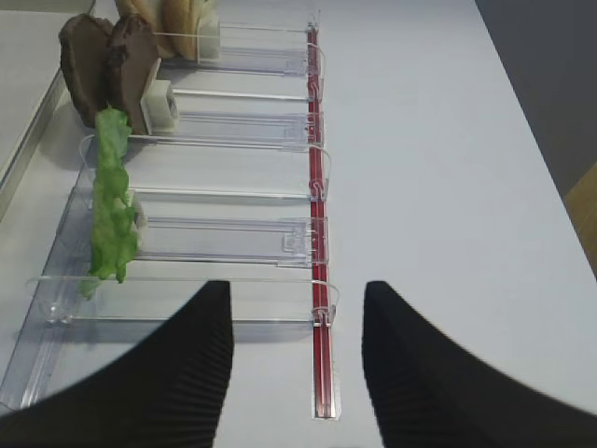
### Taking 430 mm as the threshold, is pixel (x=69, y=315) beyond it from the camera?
No.

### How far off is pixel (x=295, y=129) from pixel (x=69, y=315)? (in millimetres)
233

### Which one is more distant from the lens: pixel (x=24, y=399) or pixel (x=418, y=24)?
pixel (x=418, y=24)

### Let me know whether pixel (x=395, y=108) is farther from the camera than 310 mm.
Yes.

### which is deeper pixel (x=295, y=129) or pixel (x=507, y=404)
pixel (x=295, y=129)

